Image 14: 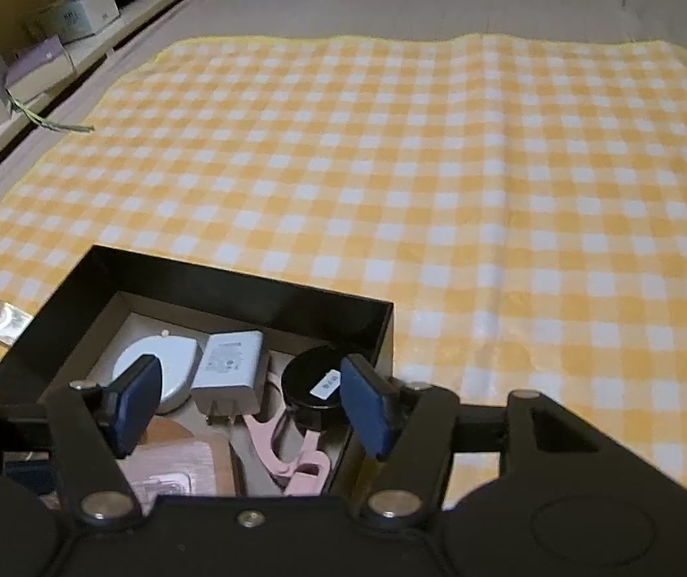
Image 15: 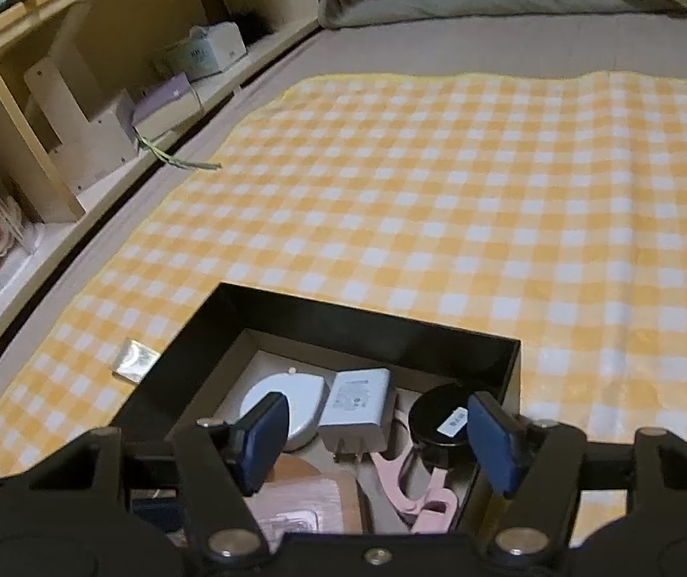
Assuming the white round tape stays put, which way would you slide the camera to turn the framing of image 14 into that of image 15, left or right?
left
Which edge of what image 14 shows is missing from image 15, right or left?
right
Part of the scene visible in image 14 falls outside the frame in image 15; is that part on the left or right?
right
